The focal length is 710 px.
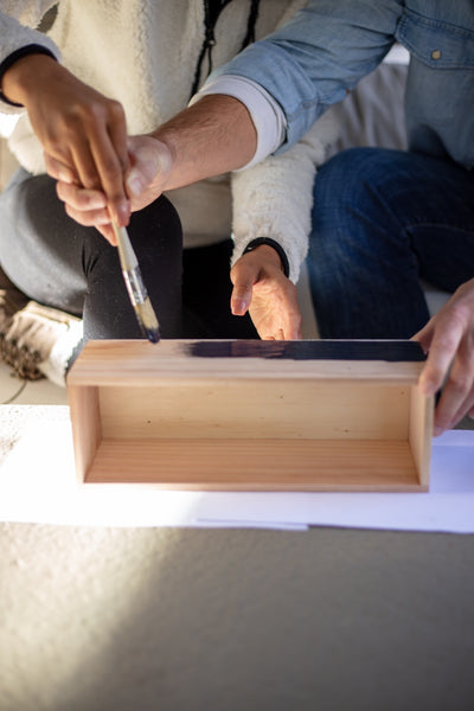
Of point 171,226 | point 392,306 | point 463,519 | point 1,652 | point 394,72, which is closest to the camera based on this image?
point 1,652

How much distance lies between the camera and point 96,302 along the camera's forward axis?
1060 millimetres

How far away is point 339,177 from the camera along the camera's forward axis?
4.45 ft

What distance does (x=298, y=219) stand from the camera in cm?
118

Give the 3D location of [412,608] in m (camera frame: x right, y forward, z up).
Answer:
(0.15, 0.61, -0.22)

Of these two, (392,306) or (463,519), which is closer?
(463,519)

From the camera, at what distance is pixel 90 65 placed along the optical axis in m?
1.21

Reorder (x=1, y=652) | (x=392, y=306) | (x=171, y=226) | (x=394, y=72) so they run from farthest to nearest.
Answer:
1. (x=394, y=72)
2. (x=392, y=306)
3. (x=171, y=226)
4. (x=1, y=652)

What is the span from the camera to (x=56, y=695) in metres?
0.53

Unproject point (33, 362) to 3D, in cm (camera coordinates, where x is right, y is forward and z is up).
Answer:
(-39, 135, -1)

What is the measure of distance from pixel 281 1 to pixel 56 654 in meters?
1.13

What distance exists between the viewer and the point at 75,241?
109 cm

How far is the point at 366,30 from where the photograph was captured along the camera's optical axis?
4.00 ft

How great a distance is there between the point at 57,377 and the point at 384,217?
686 mm

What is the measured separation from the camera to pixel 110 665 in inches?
21.7

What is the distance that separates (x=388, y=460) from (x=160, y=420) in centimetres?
27

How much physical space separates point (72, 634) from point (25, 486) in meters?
0.23

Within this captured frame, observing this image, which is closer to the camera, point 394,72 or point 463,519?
point 463,519

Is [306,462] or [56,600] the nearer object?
[56,600]

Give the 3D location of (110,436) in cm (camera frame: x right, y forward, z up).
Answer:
(-15, 84, -10)

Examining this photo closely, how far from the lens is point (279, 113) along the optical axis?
1.15 metres

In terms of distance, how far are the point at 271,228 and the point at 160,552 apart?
1.96 feet

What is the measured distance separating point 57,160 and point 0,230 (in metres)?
0.47
